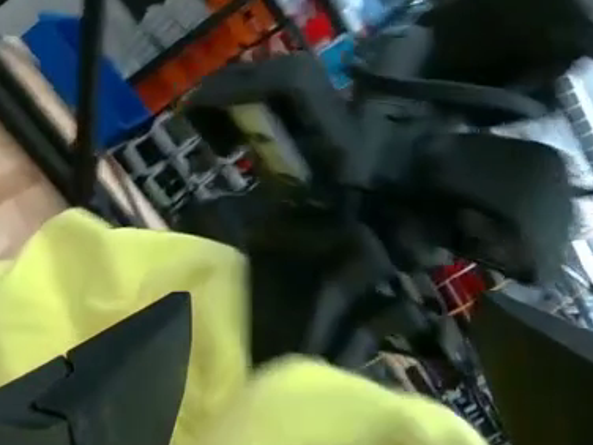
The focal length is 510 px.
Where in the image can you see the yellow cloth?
(218, 313)

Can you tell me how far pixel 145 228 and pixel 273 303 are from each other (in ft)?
1.844

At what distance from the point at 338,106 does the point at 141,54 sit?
9.031 feet

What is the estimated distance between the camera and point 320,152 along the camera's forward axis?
17.2 cm

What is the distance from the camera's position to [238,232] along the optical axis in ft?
0.639

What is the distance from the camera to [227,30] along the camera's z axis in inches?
103.14

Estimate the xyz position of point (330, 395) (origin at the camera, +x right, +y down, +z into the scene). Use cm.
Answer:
(0.7, 3.9, 11.4)

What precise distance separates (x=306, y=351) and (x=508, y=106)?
4.79 inches

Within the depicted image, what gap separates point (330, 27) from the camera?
9.173 ft

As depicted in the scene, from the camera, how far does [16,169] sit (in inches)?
21.65

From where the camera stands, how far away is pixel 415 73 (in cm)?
22.8

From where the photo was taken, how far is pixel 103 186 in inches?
26.47

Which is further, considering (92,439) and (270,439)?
(270,439)

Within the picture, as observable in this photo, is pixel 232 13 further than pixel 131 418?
Yes

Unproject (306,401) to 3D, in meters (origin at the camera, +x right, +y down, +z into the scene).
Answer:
(0.002, 0.040, 0.113)

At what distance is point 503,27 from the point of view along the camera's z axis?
198 millimetres

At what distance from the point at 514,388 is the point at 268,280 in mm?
108
